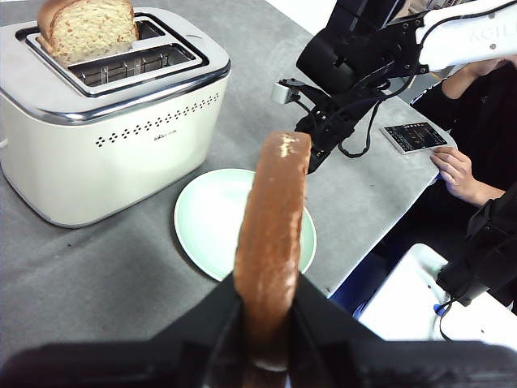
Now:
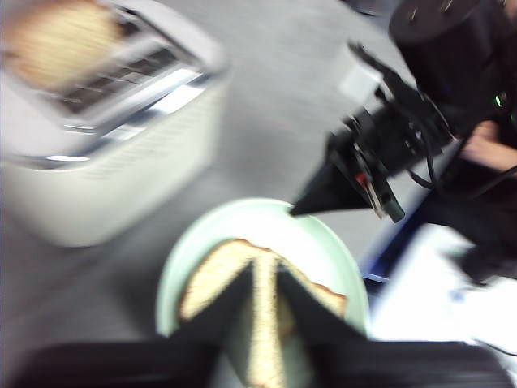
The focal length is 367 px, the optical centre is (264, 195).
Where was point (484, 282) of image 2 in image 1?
[464, 295]
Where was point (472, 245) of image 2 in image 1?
[452, 259]
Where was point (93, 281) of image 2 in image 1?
[81, 259]
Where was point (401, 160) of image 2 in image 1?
moved
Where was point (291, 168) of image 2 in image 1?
hidden
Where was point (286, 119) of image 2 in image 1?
hidden
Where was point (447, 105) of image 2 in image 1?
moved
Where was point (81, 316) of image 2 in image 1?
[65, 291]
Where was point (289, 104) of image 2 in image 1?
[282, 124]
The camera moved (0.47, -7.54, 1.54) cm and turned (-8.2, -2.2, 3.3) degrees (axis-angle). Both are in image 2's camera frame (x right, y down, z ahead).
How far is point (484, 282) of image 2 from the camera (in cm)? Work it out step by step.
In image 1: (464, 295)
Lens distortion: small
Without the rotation = (464, 295) rotated by (8.2, 2.2, -3.3) degrees = (481, 230)
Parallax in y = 230 − 282 = -52 px
Pixels from centre = 230 − 195 = 35 px
Depth = (focal length × move down − pixels from centre × move ahead) / parallax = (367 × (-7.54) − 35 × 1.54) / (-52) = (-2767.18 − 53.9) / (-52) = -2821.08 / (-52) = 54.3 cm
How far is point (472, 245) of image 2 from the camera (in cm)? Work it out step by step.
In image 1: (452, 259)
Lens distortion: small
Without the rotation = (452, 259) rotated by (8.2, 2.2, -3.3) degrees = (470, 195)
Parallax in y = 195 − 245 = -50 px
Pixels from centre = 195 − 195 = 0 px
Depth = (focal length × move down − pixels from centre × move ahead) / parallax = (367 × (-7.54) − 0 × 1.54) / (-50) = (-2767.18 − 0) / (-50) = -2767.18 / (-50) = 55.3 cm
